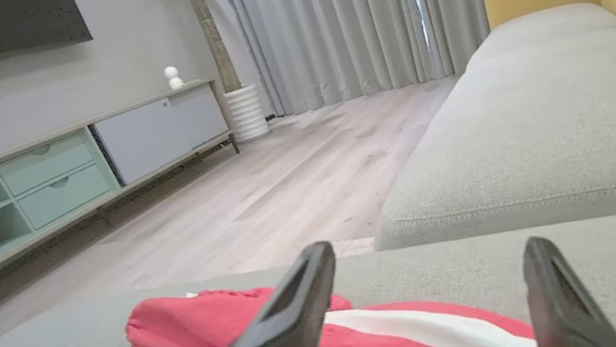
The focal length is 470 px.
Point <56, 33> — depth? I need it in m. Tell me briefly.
2.70 meters.

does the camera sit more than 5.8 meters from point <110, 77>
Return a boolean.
False

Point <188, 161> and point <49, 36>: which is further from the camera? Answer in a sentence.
Point <188, 161> is farther.

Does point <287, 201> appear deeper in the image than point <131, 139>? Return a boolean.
False

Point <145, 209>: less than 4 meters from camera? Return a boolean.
True

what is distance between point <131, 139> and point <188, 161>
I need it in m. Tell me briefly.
Roughly 0.97 meters.

